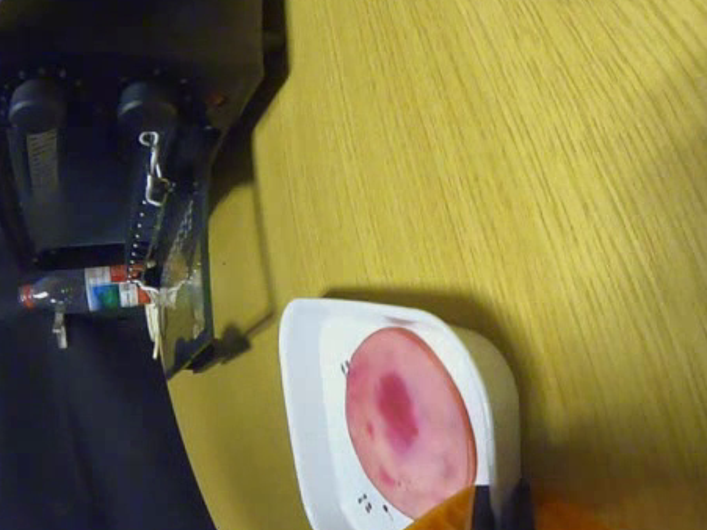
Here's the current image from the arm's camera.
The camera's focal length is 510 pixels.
viewer distance to point x=287, y=294	0.292 m.
estimated depth of the black toaster oven located at x=116, y=94	0.253 m.
lens-to-white plate located at x=308, y=405 distance	0.248 m.
straight-line distance the white plate located at x=308, y=405 to the black toaster oven located at x=116, y=94	0.217 m.
Euclidean distance point x=275, y=124 to point x=287, y=294	0.115 m.
more remote of point x=306, y=295 and point x=369, y=171	Point x=306, y=295.
